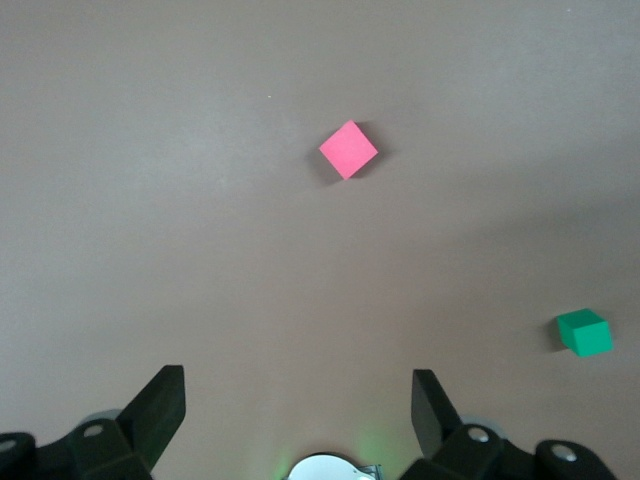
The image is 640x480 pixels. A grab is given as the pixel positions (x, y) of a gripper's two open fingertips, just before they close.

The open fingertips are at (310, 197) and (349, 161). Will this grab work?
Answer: No

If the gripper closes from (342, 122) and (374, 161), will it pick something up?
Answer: Yes

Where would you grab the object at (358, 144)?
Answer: [[328, 168], [370, 131]]

